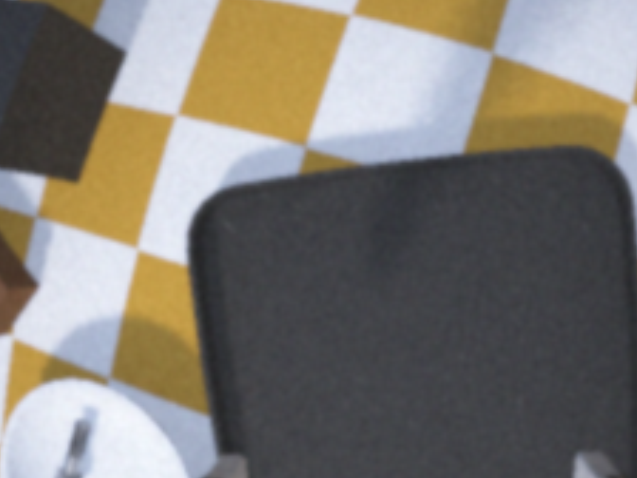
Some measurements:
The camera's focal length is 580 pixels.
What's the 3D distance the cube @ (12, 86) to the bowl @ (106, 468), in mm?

162 millimeters

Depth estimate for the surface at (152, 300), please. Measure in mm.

233 millimeters

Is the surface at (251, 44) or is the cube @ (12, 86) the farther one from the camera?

the surface at (251, 44)

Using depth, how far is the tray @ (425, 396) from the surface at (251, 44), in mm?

155 millimeters

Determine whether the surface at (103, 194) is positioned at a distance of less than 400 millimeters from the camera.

yes

